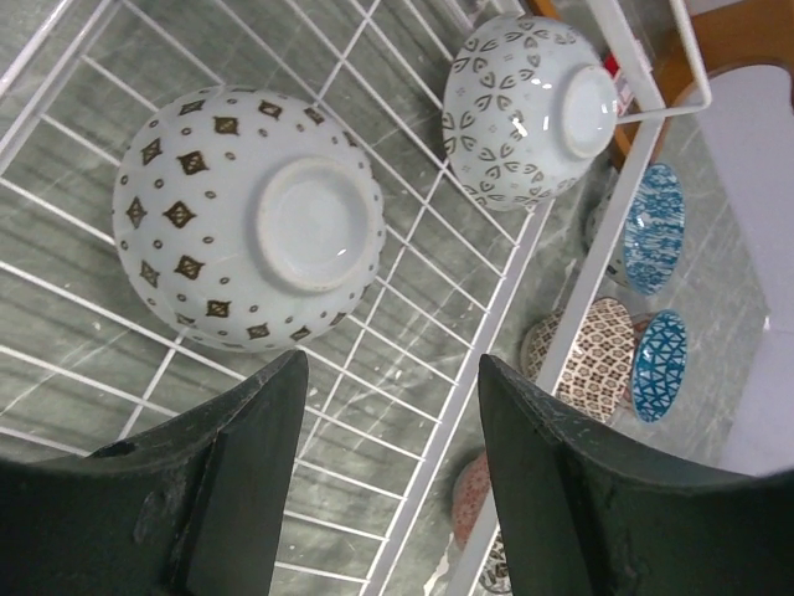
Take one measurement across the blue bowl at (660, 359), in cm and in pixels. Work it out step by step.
Physical span ≈ 11.5 cm
Edges: (648, 421), (670, 310)
Span in the image = sqrt((670 - 648)^2 + (421 - 310)^2) = 113 px
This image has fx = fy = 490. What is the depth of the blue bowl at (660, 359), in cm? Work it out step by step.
Distance = focal length * physical span / span in the image = 490 * 11.5 / 113 = 49.9 cm
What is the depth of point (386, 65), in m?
0.30
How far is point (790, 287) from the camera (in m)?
0.79
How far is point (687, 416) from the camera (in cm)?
69.4
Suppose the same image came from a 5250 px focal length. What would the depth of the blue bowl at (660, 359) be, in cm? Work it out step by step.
Distance = focal length * physical span / span in the image = 5250 * 11.5 / 113 = 534.3 cm
